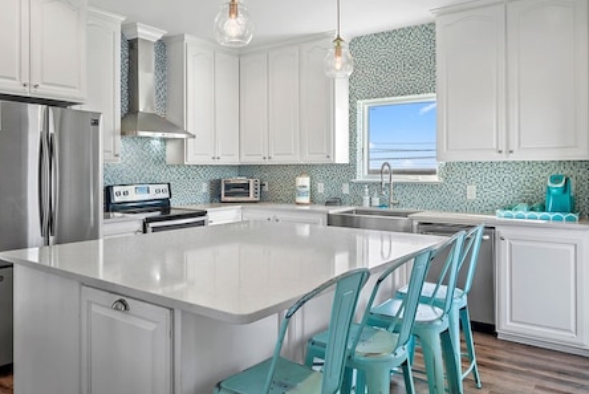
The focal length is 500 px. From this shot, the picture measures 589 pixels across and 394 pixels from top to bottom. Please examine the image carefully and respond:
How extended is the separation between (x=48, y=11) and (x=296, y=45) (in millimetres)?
2379

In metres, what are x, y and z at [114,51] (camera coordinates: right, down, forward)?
(-1.53, -1.24, 4.11)

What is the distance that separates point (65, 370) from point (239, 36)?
1.54 metres

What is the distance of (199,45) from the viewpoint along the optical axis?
16.2 ft

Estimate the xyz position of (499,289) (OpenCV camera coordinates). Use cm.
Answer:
(146, 66, 366)

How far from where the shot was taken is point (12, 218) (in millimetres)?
2963

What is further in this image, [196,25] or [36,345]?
[196,25]

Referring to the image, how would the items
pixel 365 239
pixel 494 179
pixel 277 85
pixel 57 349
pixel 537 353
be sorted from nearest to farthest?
pixel 57 349, pixel 365 239, pixel 537 353, pixel 494 179, pixel 277 85

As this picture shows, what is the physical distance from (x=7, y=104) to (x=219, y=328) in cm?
218

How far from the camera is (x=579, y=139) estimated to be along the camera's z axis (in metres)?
3.50

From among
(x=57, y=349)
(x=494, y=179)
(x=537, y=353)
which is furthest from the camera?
(x=494, y=179)

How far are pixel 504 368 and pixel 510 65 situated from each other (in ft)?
7.01

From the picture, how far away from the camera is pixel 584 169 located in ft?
12.4

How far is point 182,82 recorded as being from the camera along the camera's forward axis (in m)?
4.81

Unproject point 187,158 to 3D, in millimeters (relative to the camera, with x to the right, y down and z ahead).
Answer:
(-1057, -382, 4846)

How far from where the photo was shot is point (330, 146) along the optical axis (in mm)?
4805

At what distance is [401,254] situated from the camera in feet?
7.29

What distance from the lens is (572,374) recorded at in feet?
10.2

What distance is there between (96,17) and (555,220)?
379 centimetres

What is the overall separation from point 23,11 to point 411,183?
341 centimetres

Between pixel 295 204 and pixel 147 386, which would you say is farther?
pixel 295 204

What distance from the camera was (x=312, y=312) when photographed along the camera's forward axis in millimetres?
2206
